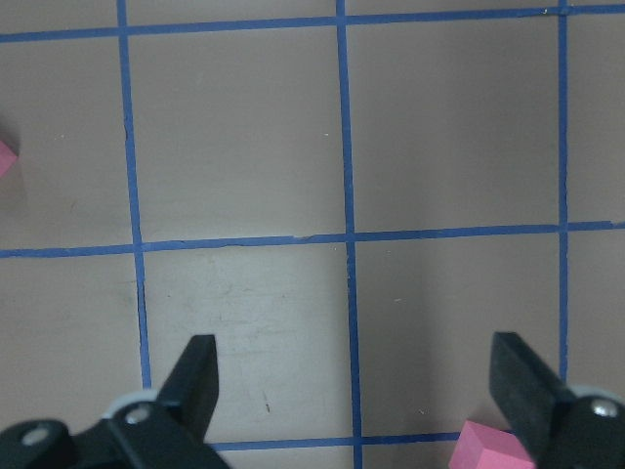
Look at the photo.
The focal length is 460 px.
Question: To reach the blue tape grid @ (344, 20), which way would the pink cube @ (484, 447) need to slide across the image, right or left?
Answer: left

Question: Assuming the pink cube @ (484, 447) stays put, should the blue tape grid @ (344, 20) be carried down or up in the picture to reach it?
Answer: down

